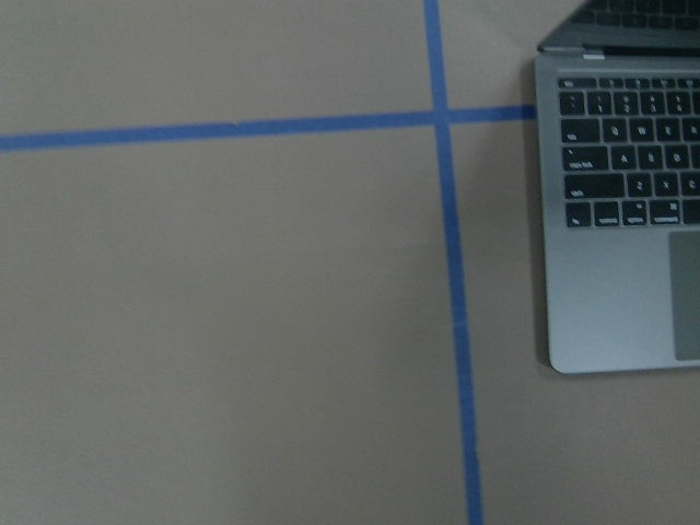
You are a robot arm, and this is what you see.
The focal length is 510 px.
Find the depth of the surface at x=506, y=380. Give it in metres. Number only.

0.328

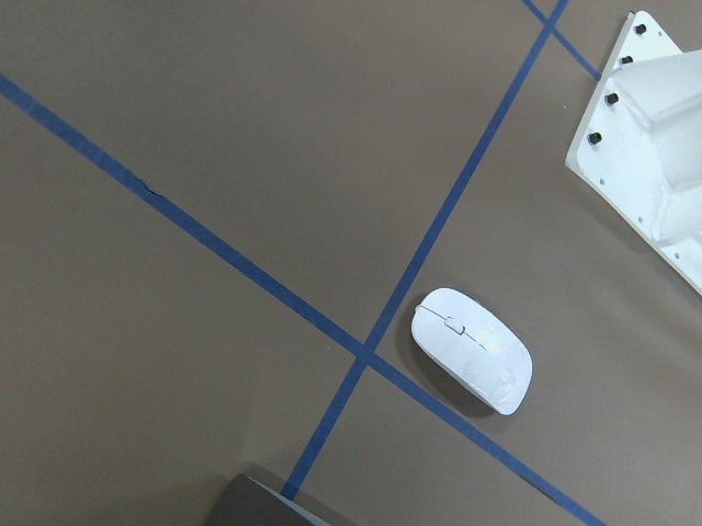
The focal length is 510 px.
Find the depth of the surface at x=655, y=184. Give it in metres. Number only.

0.515

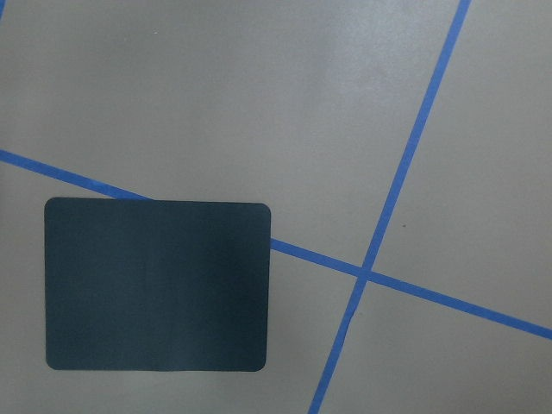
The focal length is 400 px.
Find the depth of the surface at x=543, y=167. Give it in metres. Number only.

0.391

